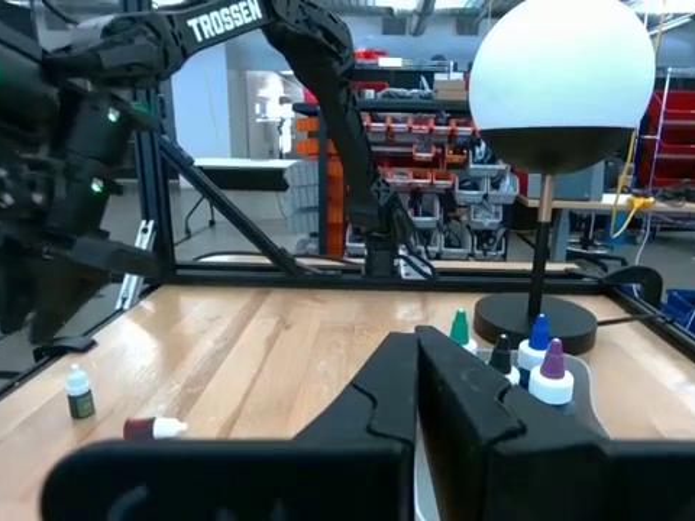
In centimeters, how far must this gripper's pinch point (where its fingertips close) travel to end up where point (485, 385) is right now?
3.6

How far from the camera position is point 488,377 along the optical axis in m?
0.076

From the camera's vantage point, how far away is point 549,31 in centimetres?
46.0

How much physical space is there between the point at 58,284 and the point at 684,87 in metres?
4.693

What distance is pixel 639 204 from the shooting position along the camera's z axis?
1.984 metres

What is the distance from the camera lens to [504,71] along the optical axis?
1.598 feet

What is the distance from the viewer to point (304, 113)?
8.202 ft

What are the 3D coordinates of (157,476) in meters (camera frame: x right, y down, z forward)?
(-0.015, 0.017, 0.037)

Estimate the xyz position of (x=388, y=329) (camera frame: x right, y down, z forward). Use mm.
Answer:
(54, 89, 605)

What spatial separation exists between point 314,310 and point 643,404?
0.408 metres

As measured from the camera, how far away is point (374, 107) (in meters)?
2.119

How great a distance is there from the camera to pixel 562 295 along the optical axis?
71.6cm

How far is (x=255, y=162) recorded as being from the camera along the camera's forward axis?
3.992 meters

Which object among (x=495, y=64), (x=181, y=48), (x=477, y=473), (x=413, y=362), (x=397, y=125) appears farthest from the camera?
(x=397, y=125)

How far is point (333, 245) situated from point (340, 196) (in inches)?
11.09

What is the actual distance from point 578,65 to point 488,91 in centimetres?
9.4

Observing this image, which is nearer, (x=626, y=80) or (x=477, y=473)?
(x=477, y=473)

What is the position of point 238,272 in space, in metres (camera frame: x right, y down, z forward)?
(-0.177, 0.020, 0.770)

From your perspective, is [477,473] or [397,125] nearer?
[477,473]

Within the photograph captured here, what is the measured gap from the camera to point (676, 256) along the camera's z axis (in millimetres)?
3516

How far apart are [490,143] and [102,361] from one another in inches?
19.88

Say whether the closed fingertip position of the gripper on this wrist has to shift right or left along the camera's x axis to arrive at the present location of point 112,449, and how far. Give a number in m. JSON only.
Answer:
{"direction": "left", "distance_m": 0.033}

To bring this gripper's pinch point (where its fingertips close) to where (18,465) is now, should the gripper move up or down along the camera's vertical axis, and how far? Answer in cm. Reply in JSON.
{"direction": "down", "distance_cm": 13.9}

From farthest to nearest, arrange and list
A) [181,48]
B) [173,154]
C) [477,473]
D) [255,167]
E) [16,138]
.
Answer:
[255,167]
[173,154]
[181,48]
[16,138]
[477,473]

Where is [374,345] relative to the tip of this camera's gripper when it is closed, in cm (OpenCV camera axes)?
(1.7, 8.3, 45.6)

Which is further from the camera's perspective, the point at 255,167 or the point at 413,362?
the point at 255,167

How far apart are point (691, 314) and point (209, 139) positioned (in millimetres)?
4235
